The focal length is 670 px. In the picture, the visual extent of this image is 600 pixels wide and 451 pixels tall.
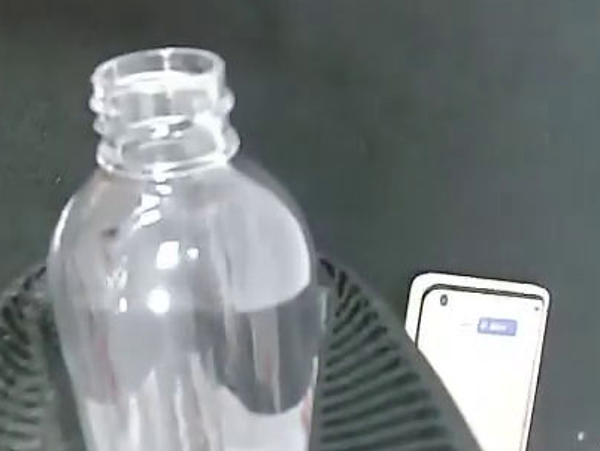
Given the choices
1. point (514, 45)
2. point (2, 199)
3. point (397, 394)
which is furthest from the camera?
point (514, 45)

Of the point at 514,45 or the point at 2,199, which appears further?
the point at 514,45

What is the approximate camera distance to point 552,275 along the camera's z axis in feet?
1.035

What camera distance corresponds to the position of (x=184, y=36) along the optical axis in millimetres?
233

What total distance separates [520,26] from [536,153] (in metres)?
0.056

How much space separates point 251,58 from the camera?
0.807ft

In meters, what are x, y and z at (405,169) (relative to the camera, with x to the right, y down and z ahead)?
(0.043, -0.023, 0.278)

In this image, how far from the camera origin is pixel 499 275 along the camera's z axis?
11.92 inches

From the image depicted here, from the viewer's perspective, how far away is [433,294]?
0.288 meters

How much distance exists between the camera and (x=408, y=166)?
0.279 m

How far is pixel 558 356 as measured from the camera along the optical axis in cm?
32.1

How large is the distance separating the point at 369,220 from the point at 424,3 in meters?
0.091

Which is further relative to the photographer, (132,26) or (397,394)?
(132,26)

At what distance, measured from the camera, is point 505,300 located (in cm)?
30.6

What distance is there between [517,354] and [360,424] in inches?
9.17

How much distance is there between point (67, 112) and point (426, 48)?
14.6cm

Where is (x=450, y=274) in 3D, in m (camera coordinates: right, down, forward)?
(0.063, 0.020, 0.292)
